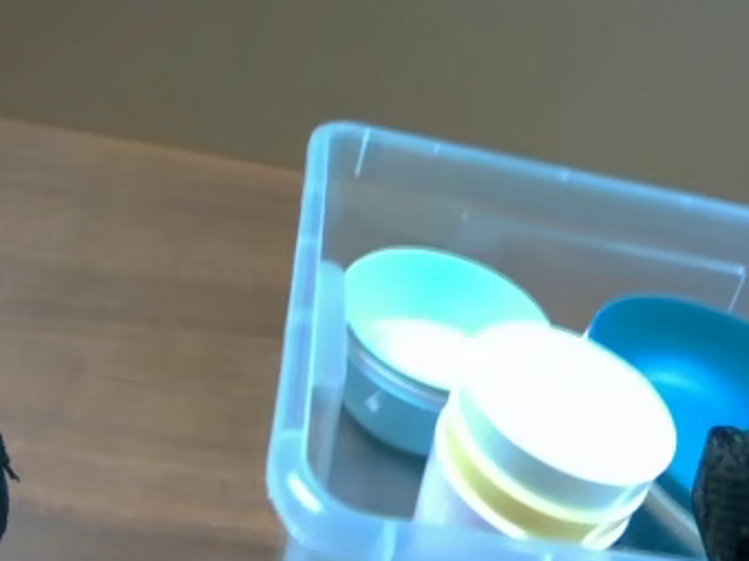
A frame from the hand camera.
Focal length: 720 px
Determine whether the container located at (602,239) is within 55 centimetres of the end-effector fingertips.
yes
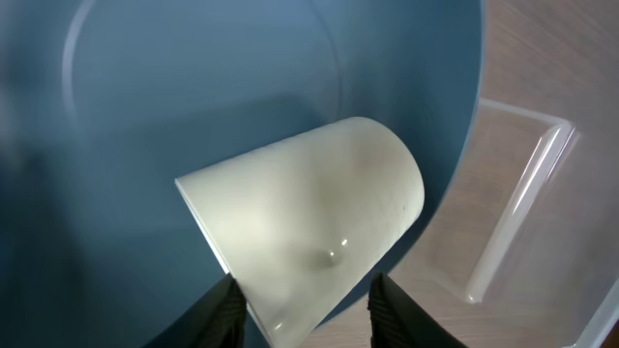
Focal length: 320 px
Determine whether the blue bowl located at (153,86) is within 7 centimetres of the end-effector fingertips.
no
